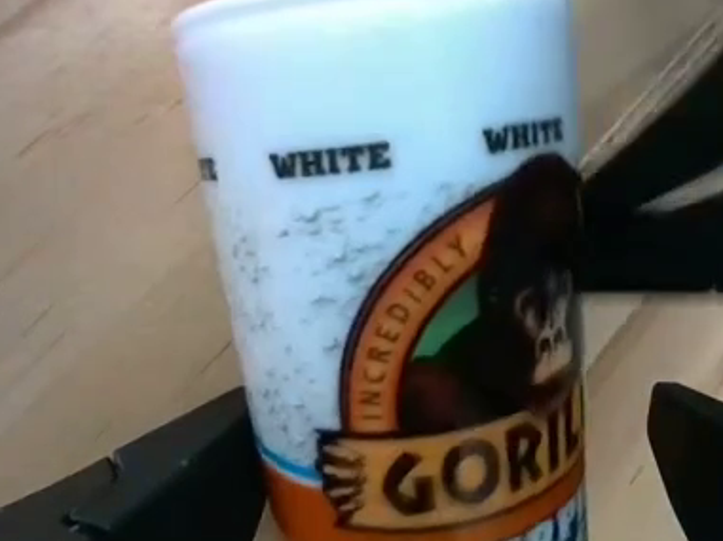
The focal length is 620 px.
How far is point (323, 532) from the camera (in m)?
0.08
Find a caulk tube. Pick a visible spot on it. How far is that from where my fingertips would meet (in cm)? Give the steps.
Where the fingertips would meet: at (474, 414), depth ≈ 11.0 cm
Caulk tube: at (382, 92), depth ≈ 6.3 cm
Forward = object depth - fingertip depth = 6.3 - 11.0 = -4.7 cm
Right of the fingertips ≈ -1.4 cm
Down from the fingertips ≈ -4.1 cm
Straight-line distance = √(forward² + right² + down²) = √((-4.7)² + (-1.4)² + (-4.1)²) = 6.4 cm
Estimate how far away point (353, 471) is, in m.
0.07
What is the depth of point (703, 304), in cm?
15.1
